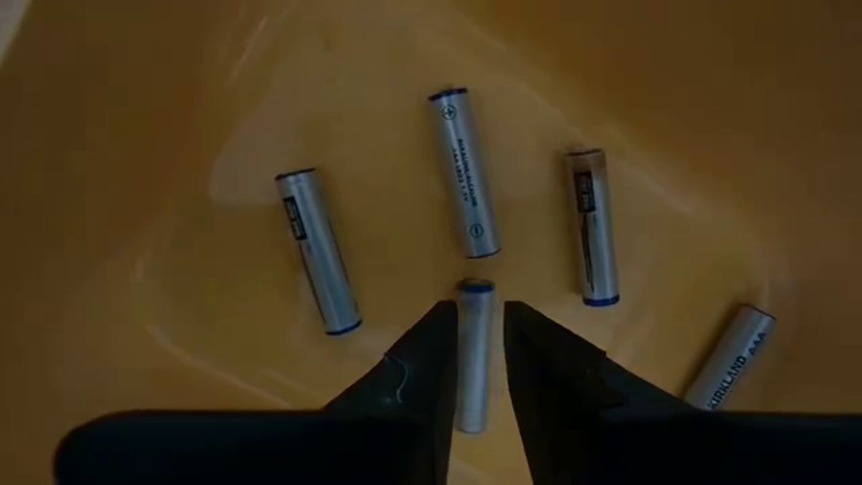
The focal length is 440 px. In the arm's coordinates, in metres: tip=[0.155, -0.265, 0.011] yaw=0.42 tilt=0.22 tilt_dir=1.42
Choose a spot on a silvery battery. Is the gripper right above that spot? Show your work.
Silvery battery: pixel (473, 317)
Going straight down, the gripper lands at: (464, 300)
Offset right in the image ≈ 0.002 m
Offset up in the image ≈ -0.004 m
Image right, in the arm's axes = (cos(yaw), sin(yaw)) = (cos(0.42), sin(0.42)) = (0.913, 0.408)
Image up, in the arm's axes = (-sin(yaw), cos(yaw)) = (-0.408, 0.913)
Move = offset right × image right + offset up × image up = 0.002 × (0.913, 0.408) + (-0.004) × (-0.408, 0.913) = (0.003, -0.003) m
Goal = tip + move = (0.155, -0.265) + (0.003, -0.003) = (0.158, -0.268) m
Length of the move = √(0.003² + (-0.003)²) = 0.004 m
Lined up (within 0.02 m)? 0.004 < 0.02, so yes
